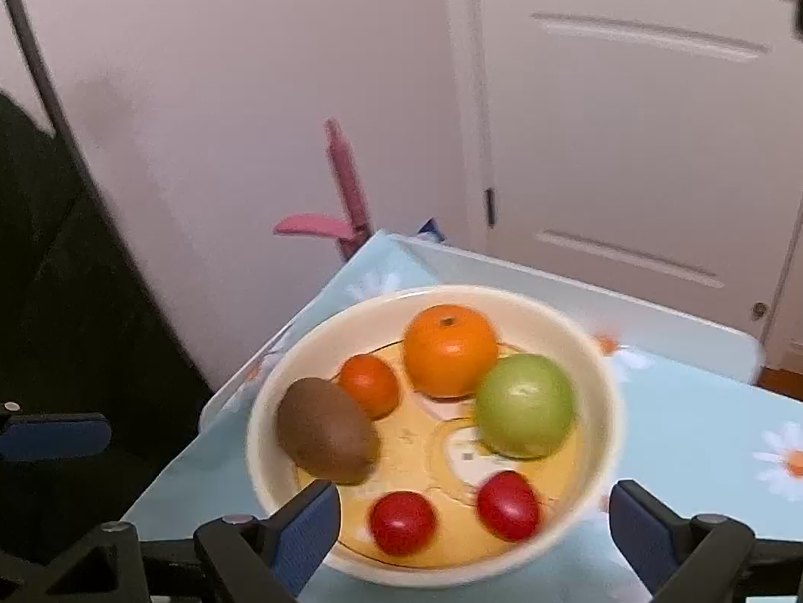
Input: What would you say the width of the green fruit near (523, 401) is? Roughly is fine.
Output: 49 mm
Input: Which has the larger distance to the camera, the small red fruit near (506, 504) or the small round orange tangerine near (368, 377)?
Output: the small round orange tangerine
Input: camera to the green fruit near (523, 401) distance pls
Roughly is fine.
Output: 267 mm
